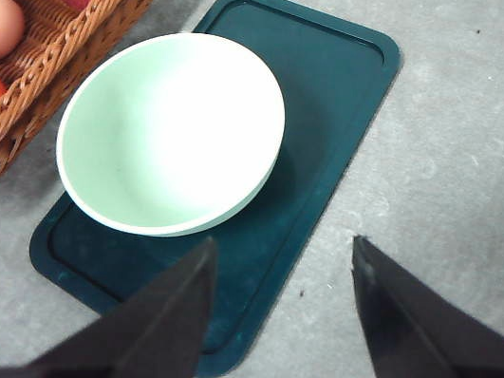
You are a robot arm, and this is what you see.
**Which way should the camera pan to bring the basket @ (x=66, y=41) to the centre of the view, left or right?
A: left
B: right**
A

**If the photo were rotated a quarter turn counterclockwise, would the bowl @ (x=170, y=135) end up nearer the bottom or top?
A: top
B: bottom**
B

